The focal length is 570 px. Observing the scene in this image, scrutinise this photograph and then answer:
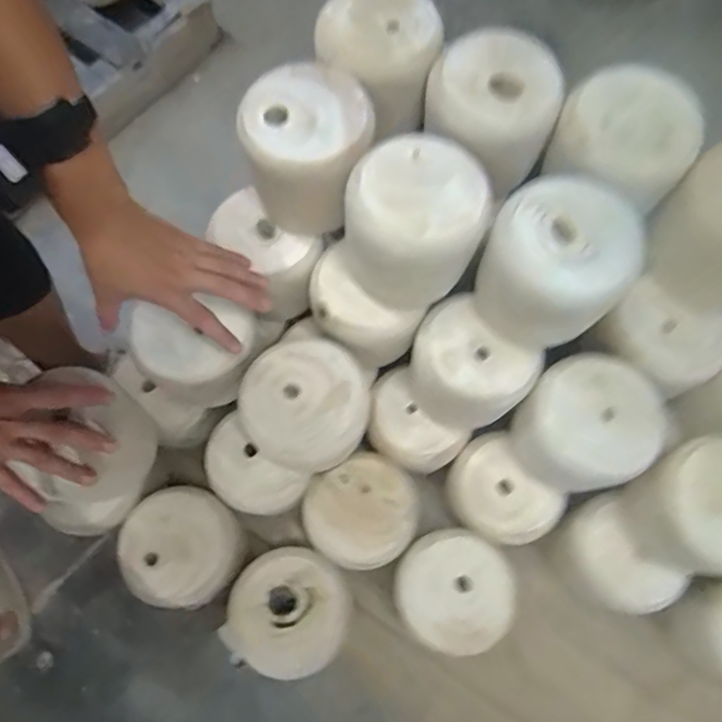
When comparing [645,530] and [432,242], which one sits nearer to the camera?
[432,242]

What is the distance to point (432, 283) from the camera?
1.792 feet

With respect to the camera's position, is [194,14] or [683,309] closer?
[683,309]

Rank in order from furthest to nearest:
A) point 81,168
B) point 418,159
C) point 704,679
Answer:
point 704,679, point 418,159, point 81,168

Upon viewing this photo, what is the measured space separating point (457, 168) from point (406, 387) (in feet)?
0.90

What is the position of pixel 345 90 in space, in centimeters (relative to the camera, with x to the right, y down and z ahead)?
(-1.5, -27.0, 56.3)

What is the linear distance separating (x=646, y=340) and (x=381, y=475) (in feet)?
1.08

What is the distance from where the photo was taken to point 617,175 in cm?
54.9

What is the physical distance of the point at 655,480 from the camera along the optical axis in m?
0.60

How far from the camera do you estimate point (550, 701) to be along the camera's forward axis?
2.272ft

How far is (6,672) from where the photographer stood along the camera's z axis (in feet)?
2.65

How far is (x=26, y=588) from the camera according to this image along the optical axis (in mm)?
835

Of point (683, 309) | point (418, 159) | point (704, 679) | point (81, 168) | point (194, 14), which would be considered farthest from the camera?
point (194, 14)

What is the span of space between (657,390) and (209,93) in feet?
3.48

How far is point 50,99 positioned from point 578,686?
82.0cm

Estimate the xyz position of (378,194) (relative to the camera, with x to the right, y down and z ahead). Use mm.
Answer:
(16, -153, 519)

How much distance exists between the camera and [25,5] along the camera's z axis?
0.38 meters

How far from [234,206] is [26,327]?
364 millimetres

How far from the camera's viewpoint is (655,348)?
22.90 inches

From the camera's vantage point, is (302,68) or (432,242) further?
(302,68)

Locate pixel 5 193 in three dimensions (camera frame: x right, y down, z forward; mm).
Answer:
(-264, -124, 420)

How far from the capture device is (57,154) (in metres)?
0.43

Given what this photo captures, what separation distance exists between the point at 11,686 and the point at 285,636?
48.1 centimetres
